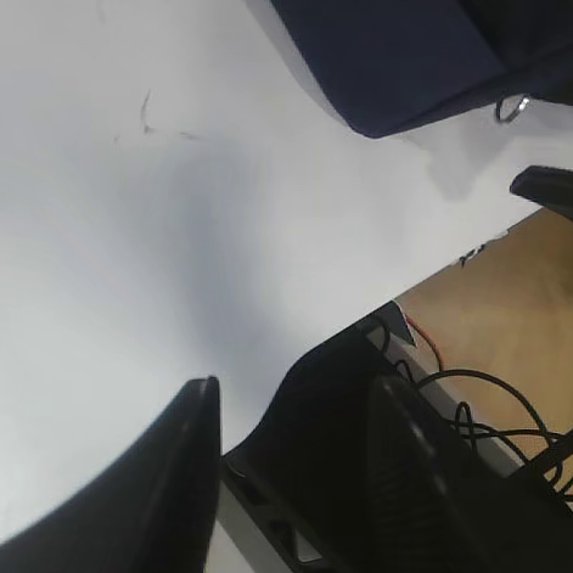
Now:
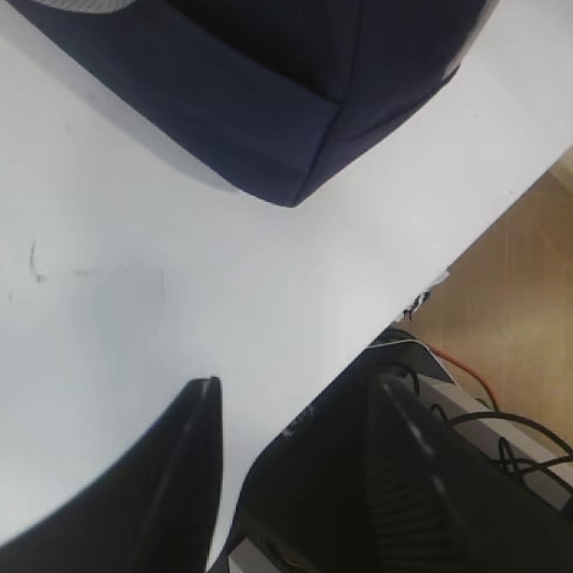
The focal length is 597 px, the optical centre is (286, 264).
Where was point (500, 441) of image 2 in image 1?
[460, 405]
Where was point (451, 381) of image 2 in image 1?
[414, 344]
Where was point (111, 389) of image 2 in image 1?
[189, 257]
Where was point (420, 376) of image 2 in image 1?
[389, 333]
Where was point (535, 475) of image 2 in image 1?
[490, 440]
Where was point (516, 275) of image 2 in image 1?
[493, 262]
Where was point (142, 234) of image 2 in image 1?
[251, 114]
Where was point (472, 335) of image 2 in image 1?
[439, 308]
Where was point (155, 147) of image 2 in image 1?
[282, 30]
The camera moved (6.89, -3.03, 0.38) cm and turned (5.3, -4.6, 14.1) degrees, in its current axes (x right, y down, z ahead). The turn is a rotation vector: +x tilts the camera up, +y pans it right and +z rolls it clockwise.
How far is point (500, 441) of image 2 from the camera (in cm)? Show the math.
Same point in image 1: (460, 405)
Lens distortion: small
Without the rotation = (460, 405) rotated by (-5.3, 4.6, -14.1) degrees = (556, 414)
Parallax in x = 556 - 500 = 56 px
Pixels from centre = 556 - 286 = 270 px
Depth = (focal length * move right - pixels from centre * move ahead) / parallax = (597 * 6.89 - 270 * 0.38) / 56 = (4113.33 - 102.6) / 56 = 4010.73 / 56 = 71.6 cm
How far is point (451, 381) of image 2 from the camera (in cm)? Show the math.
Same point in image 1: (414, 344)
Lens distortion: small
Without the rotation = (414, 344) rotated by (-5.3, 4.6, -14.1) degrees = (490, 362)
Parallax in x = 490 - 451 = 39 px
Pixels from centre = 490 - 286 = 204 px
Depth = (focal length * move right - pixels from centre * move ahead) / parallax = (597 * 6.89 - 204 * 0.38) / 39 = (4113.33 - 77.52) / 39 = 4035.81 / 39 = 103.5 cm
